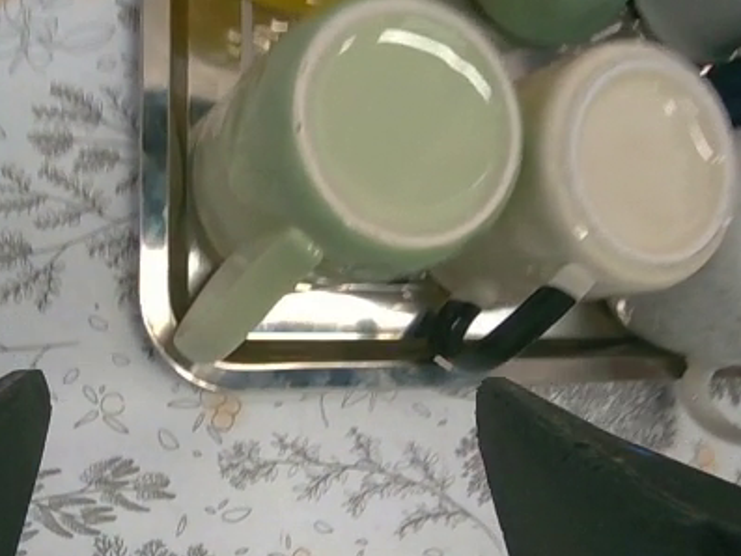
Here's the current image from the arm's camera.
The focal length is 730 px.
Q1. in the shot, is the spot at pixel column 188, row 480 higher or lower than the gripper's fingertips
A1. In the shot, the spot at pixel column 188, row 480 appears lower than the gripper's fingertips.

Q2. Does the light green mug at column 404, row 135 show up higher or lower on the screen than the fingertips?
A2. The light green mug at column 404, row 135 is higher in the picture.

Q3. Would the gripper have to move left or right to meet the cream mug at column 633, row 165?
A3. Right, judging by the image.

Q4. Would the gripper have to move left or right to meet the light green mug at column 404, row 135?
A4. Easy: right.

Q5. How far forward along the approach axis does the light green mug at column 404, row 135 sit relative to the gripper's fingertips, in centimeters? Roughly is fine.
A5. It's 8 centimeters.

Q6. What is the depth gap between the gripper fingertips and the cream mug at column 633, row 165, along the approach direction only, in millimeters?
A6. 102 millimeters along the approach axis.

